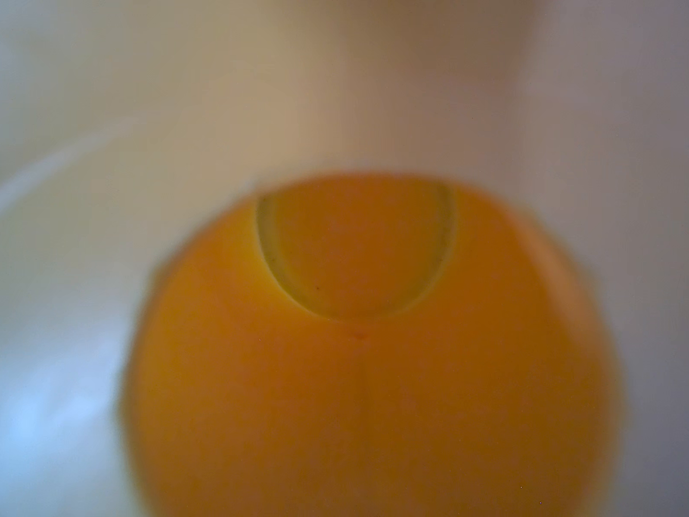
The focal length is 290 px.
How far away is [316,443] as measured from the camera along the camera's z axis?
0.140 m

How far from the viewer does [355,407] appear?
4.15 inches

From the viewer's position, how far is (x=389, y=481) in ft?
0.404

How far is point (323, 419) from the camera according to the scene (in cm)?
10.2

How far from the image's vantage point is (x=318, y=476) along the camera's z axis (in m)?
0.064

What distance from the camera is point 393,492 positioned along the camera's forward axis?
0.120 meters

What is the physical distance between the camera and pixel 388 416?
0.104 meters
